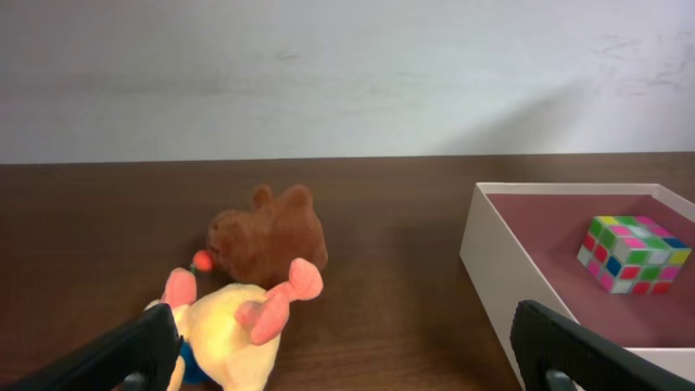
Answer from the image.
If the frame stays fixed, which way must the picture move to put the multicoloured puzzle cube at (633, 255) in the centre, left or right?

Left

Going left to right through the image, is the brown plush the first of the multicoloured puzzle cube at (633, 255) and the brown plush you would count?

Yes

